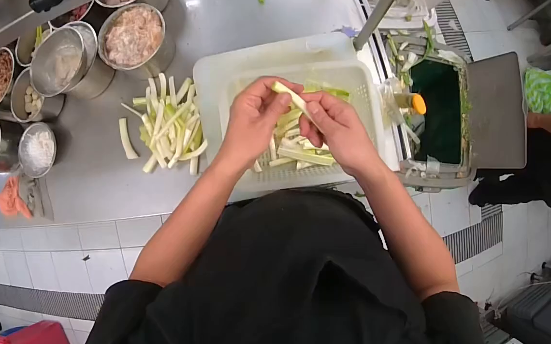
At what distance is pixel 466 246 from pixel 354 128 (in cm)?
193.3

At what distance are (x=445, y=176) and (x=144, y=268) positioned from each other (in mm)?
912

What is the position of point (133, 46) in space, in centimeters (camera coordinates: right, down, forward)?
(-32.0, -28.8, 58.1)

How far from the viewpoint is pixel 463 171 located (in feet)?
2.904

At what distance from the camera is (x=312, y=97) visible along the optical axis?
408mm

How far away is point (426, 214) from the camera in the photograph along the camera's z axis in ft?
5.245

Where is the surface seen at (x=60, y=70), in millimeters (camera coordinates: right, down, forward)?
(-531, -247, 564)

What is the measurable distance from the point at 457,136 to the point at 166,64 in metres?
0.970

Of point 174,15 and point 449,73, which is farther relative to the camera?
point 449,73

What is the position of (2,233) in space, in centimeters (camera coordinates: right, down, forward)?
(-218.8, 59.5, 162.3)

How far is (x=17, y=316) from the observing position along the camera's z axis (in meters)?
1.642

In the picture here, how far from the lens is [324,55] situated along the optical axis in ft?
2.236

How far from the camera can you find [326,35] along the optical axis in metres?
0.669

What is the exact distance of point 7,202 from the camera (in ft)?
2.067

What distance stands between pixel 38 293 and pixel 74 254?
0.696 meters

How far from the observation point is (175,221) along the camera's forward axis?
411 mm

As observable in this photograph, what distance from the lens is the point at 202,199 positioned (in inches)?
15.93

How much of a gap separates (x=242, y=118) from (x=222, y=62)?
33.0 centimetres

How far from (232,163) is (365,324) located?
0.263 meters
